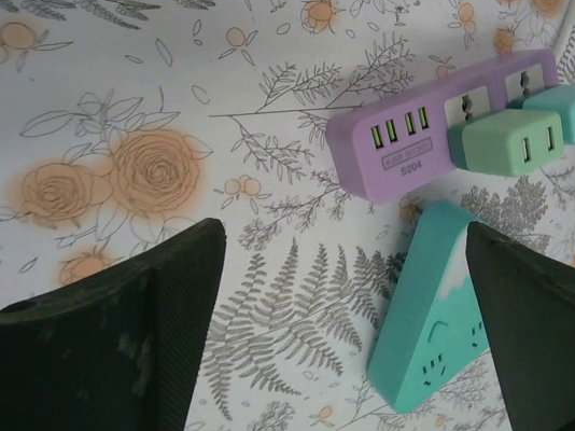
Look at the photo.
### Is a left pan the correct fix for the strip being off-centre?
No.

### In a horizontally flipped copy of this photo, which side of the green plug would the strip be on: left or right?
Right.

### Would the green plug appear on the right or left if this photo were shown unmirrored?
Right.

